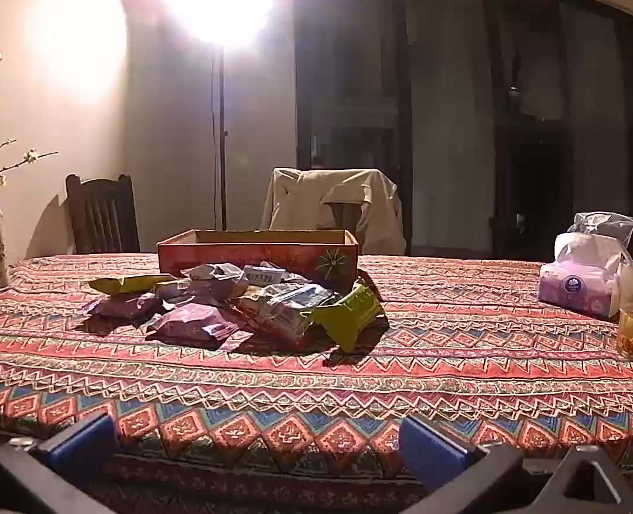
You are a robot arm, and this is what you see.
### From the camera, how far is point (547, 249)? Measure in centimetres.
I'd estimate 236.0 centimetres.

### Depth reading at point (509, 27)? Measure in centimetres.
It's roughly 218.1 centimetres from the lens.

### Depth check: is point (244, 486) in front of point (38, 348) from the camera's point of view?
Yes

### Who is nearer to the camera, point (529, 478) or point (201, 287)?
I'd say point (529, 478).

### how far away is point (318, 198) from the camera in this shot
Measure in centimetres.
It's 163.8 centimetres away.

